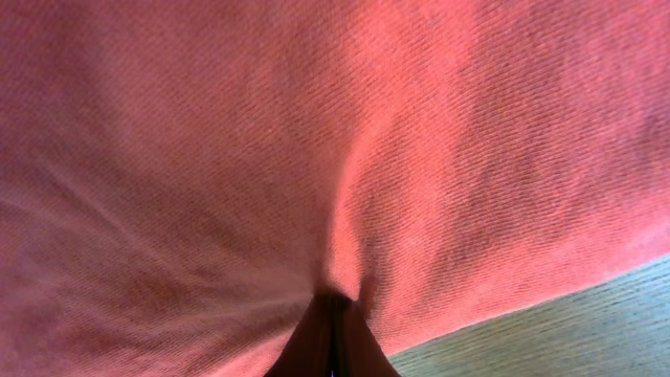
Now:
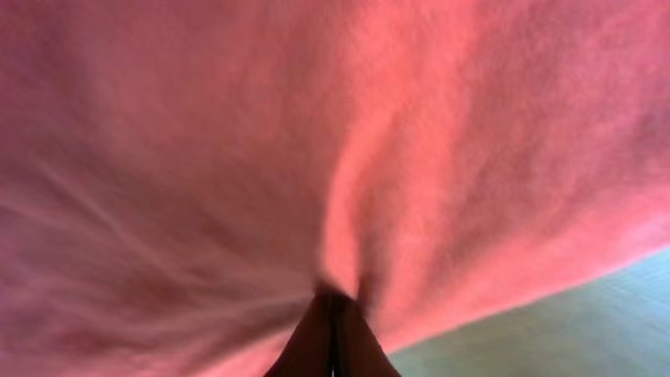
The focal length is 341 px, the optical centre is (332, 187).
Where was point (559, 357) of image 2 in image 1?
[573, 361]
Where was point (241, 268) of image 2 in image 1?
[247, 271]
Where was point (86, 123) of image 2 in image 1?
[92, 126]
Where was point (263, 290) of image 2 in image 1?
[269, 293]
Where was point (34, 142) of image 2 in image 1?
[40, 146]
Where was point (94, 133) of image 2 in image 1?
[100, 136]
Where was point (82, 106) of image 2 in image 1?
[87, 109]
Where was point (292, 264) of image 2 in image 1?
[299, 266]
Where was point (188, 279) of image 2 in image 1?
[195, 281]
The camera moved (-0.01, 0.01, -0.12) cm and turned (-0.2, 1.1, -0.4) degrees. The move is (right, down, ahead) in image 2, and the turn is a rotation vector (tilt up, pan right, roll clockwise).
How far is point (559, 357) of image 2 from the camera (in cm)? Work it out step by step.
In image 1: (573, 361)
Lens distortion: small
With the camera's turn undone = (573, 361) rotated by (0.2, -1.1, 0.4) degrees = (562, 359)
Disparity in x = 562 - 559 = 3 px, too small to triangulate
Depth ≈ 10.6 cm
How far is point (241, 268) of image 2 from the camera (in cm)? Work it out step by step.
In image 1: (247, 271)
Lens distortion: small
With the camera's turn undone = (247, 271) rotated by (0.2, -1.1, 0.4) degrees = (240, 270)
Disparity in y = 270 - 268 = 2 px, too small to triangulate
Depth ≈ 9.2 cm
